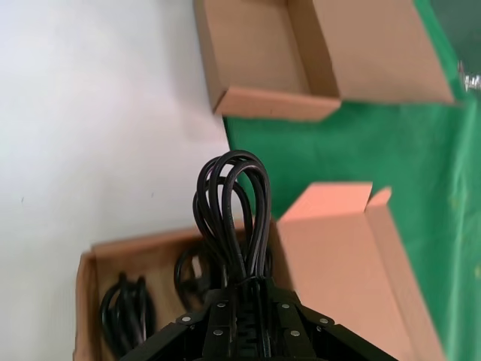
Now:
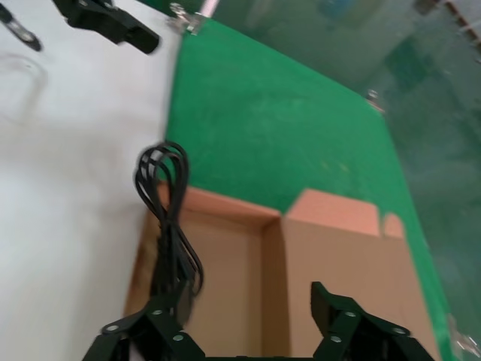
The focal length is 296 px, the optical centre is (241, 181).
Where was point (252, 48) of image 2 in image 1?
out of view
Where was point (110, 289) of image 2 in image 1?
[187, 45]
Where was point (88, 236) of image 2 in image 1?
[156, 13]
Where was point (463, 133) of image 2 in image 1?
out of view
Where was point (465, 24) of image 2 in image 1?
out of view
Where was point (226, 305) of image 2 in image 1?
[275, 55]
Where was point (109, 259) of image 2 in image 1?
[177, 27]
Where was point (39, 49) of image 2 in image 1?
out of view
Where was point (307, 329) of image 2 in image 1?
[342, 50]
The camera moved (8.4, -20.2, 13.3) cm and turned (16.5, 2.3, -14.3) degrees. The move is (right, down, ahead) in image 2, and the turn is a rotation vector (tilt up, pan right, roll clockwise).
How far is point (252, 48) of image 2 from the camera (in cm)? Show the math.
Match in image 1: out of view, so can't triangulate
Depth ≈ 68.9 cm
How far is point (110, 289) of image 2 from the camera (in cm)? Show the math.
Match in image 1: (187, 45)
Lens distortion: small
With the camera's turn undone = (187, 45) rotated by (-16.5, -2.3, 14.3) degrees = (202, 128)
Parallax in y = 128 − 289 = -161 px
Pixels from centre = 128 − 181 = -53 px
Depth = (focal length × move down − pixels from centre × move ahead) ÷ parallax = (296 × (-20.2) − (-53) × 13.3) ÷ (-161) = (-5979.2 − (-704.9)) ÷ (-161) = -5274.3 ÷ (-161) = 32.8 cm
